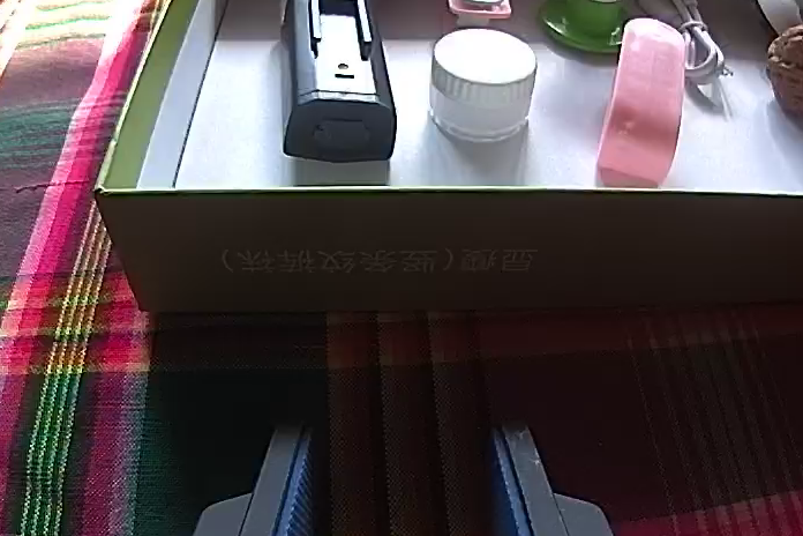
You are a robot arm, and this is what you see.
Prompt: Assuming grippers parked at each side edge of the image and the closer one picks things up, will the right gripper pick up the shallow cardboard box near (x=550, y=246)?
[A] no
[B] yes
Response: B

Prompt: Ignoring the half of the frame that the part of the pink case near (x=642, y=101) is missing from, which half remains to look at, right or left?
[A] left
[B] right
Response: B

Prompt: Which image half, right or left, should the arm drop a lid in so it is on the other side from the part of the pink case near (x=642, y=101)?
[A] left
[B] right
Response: A

